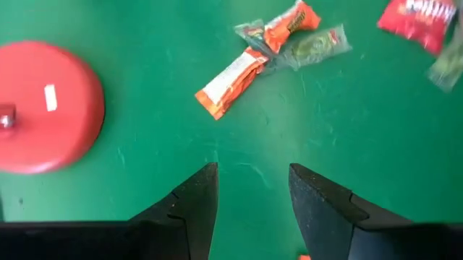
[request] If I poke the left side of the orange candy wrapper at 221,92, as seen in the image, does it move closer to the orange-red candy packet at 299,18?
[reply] Yes.
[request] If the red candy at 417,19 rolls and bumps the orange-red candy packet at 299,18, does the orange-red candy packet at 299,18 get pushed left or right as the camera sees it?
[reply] Left.
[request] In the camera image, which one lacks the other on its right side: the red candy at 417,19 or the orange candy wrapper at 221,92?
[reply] The red candy.
